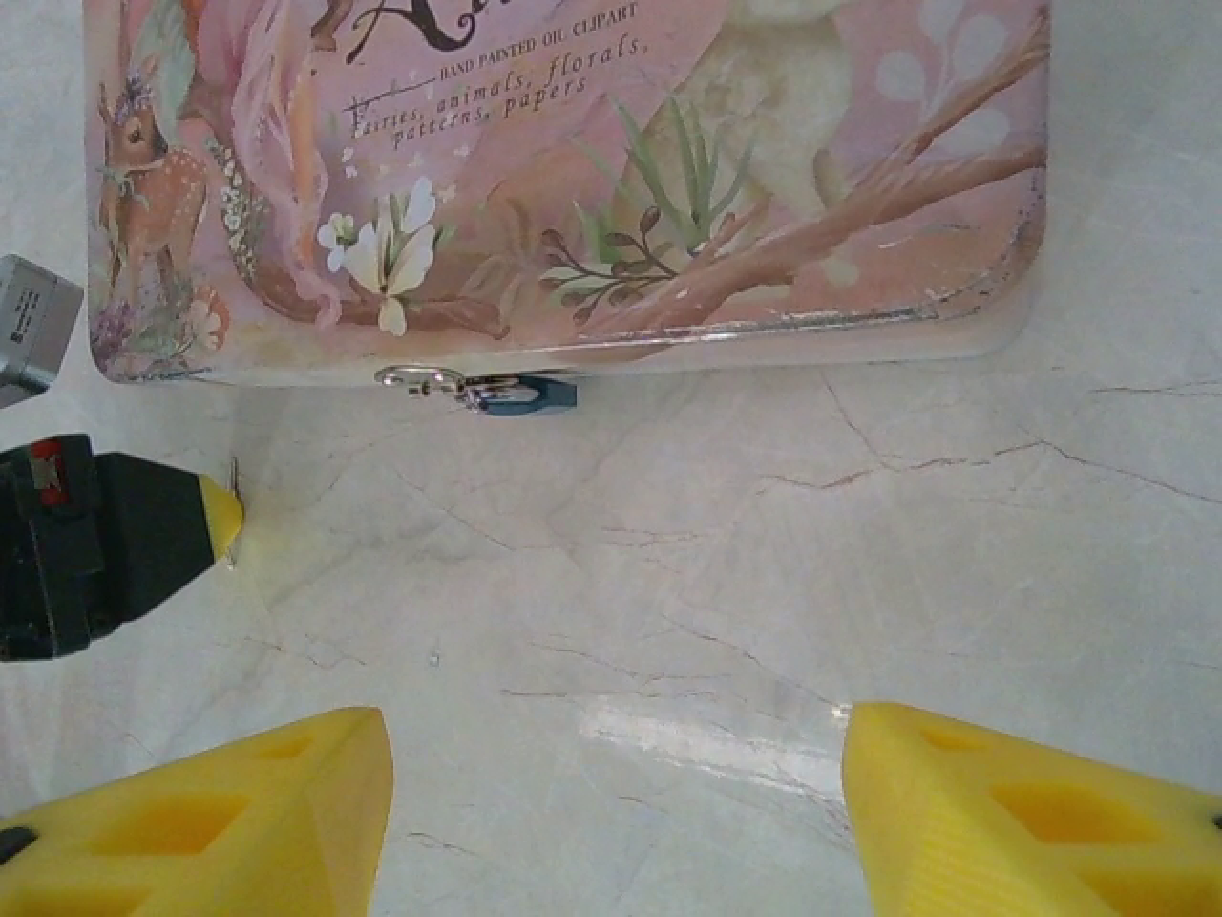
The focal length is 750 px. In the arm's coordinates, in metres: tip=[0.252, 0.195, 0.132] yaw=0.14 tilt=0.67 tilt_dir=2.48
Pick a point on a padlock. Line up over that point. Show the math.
Padlock: at (524, 396)
Going straight down, the gripper lands at: (836, 593)
Gap right in the picture ≈ -0.068 m
Gap up in the picture ≈ 0.053 m
Picture right, in the arm's axes = (cos(yaw), sin(yaw)) = (cos(0.14), sin(0.14)) = (0.990, 0.140)
Picture up, in the arm's axes = (-sin(yaw), cos(yaw)) = (-0.140, 0.990)
Move = gap right × picture right + gap up × picture up = -0.068 × (0.990, 0.140) + 0.053 × (-0.140, 0.990) = (-0.075, 0.043) m
Goal = tip + move = (0.252, 0.195) + (-0.075, 0.043) = (0.177, 0.238) m
Distance to move = √((-0.075)² + 0.043²) = 0.086 m
Lined up already (within 0.02 m)? 0.086 ≥ 0.02, so no
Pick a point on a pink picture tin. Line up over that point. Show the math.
Pink picture tin: at (573, 170)
Going straight down, the gripper lands at: (836, 593)
Gap right in the picture ≈ -0.026 m
Gap up in the picture ≈ 0.088 m
Picture right, in the arm's axes = (cos(yaw), sin(yaw)) = (cos(0.14), sin(0.14)) = (0.990, 0.140)
Picture up, in the arm's axes = (-sin(yaw), cos(yaw)) = (-0.140, 0.990)
Move = gap right × picture right + gap up × picture up = -0.026 × (0.990, 0.140) + 0.088 × (-0.140, 0.990) = (-0.038, 0.083) m
Goal = tip + move = (0.252, 0.195) + (-0.038, 0.083) = (0.214, 0.278) m
Distance to move = √((-0.038)² + 0.083²) = 0.091 m
Lined up already (within 0.02 m)? 0.091 ≥ 0.02, so no
